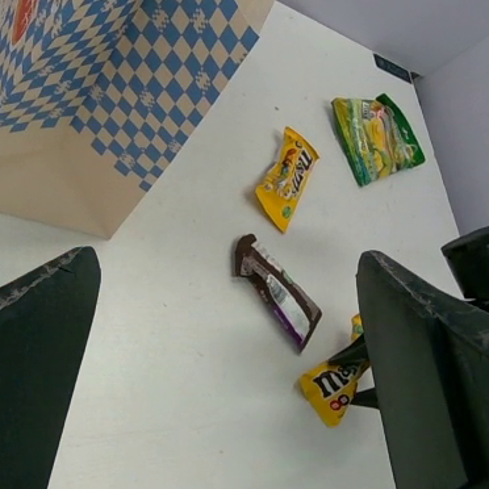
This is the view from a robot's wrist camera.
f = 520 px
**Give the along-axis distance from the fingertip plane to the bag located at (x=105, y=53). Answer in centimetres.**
19.8 cm.

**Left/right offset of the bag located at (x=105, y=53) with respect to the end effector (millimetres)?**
83 mm left.

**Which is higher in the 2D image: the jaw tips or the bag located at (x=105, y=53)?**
The bag located at (x=105, y=53).

